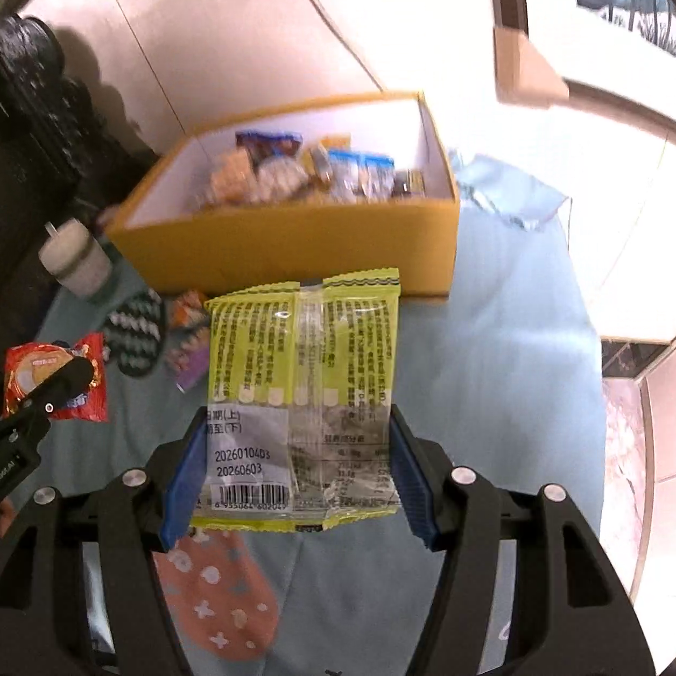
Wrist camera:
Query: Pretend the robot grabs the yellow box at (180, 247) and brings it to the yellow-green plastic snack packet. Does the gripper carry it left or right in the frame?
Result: right
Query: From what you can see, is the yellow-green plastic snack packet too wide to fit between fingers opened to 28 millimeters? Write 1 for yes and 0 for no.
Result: 1
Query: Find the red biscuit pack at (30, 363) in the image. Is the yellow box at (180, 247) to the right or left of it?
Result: right
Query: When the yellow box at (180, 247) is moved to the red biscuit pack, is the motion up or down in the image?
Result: down
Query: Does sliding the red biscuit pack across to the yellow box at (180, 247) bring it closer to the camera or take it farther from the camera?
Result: farther
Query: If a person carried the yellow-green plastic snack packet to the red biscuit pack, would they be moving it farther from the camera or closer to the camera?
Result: farther
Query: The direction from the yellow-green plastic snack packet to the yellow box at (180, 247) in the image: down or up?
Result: up
